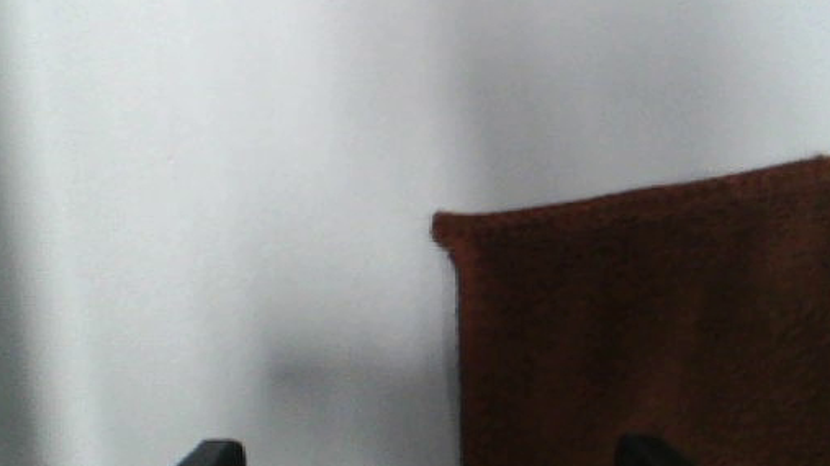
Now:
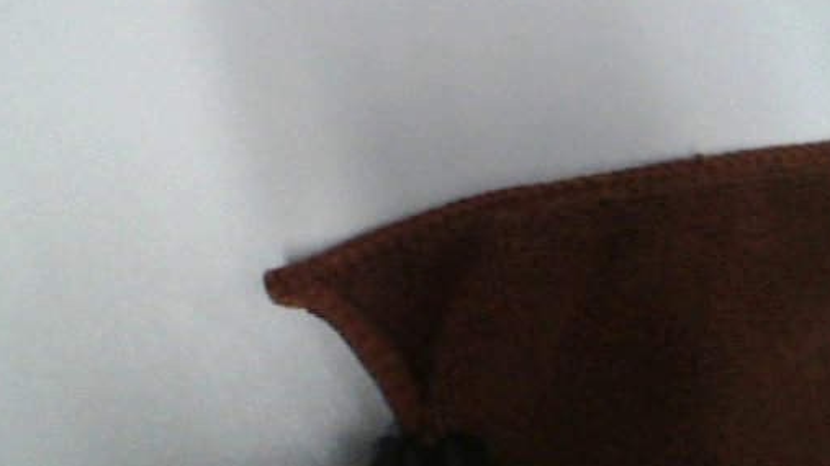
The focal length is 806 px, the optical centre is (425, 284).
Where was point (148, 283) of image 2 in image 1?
[342, 72]
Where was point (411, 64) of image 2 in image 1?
out of view
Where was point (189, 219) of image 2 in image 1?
[380, 19]
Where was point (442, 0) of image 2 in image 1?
out of view
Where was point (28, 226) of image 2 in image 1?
[245, 14]
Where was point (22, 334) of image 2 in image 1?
[235, 106]
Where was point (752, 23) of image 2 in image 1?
out of view
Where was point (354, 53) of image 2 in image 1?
out of view
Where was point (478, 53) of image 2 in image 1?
out of view
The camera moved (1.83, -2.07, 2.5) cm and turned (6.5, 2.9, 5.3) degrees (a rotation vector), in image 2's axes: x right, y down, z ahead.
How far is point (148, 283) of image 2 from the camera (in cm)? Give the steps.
In image 1: (342, 72)
Lens distortion: small
Corrected for the turn = (342, 72) rotated by (-6.5, -2.9, -5.3) degrees = (288, 176)
Parallax in x = 288 − 148 = 140 px
Pixels from centre = 288 − 425 = -137 px
Depth = (focal length × move right − pixels from centre × move ahead) ÷ parallax = (806 × 1.83 − (-137) × 2.5) ÷ 140 = (1474.98 − (-342.5)) ÷ 140 = 1817.48 ÷ 140 = 13.0 cm
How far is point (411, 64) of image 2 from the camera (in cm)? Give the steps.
In image 1: out of view, so can't triangulate
Estimated depth ≈ 13.3 cm
